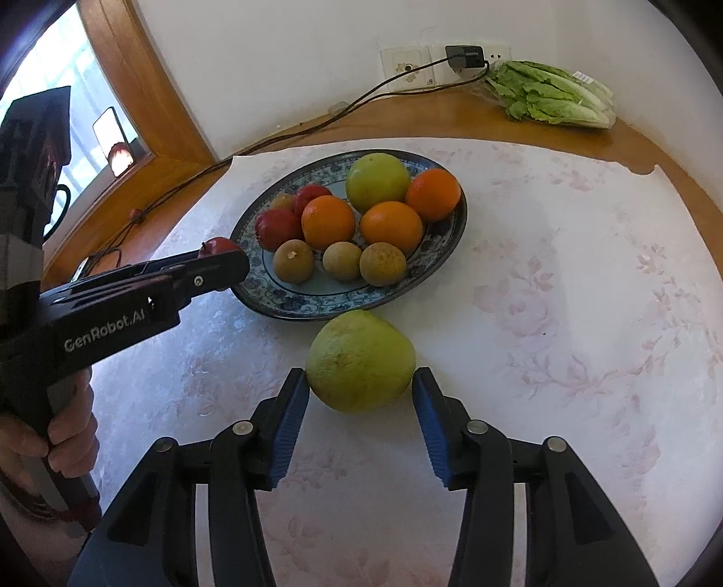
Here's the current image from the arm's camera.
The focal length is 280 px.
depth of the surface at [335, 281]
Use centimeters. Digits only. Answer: 16.8
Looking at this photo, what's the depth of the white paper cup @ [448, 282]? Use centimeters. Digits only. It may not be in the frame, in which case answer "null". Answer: null
